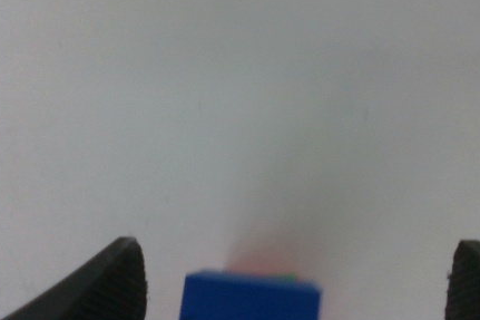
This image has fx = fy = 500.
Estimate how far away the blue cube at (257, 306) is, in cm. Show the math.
True size ≈ 5.7 cm
Edges: (180, 306), (320, 306)
Size in the image = 320 - 180 = 140 px
Depth = focal length * true size / size in the image = 500 * 5.7 / 140 = 20.4 cm
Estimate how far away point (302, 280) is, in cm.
31.7
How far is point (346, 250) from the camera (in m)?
0.322
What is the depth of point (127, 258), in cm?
10.8
